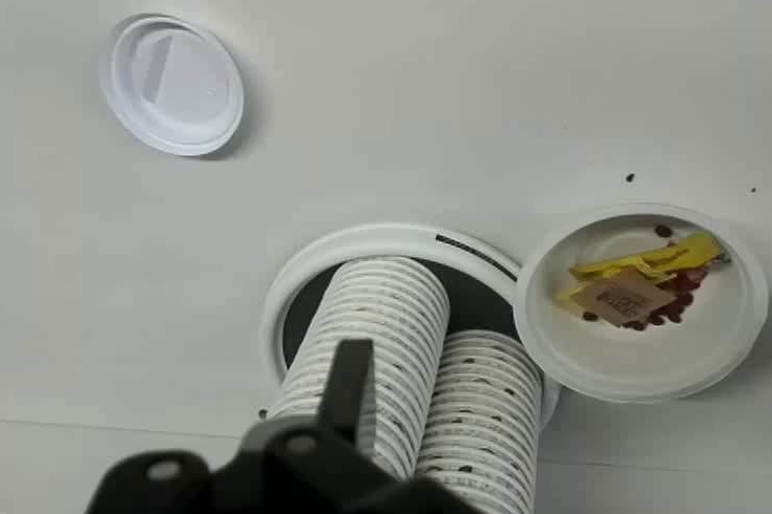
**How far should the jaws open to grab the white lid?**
For the white lid, the width is 3.7 inches.

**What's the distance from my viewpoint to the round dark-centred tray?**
As far as I can tell, the round dark-centred tray is 21.3 inches from the camera.

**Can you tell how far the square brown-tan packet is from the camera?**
As far as I can tell, the square brown-tan packet is 20.3 inches from the camera.

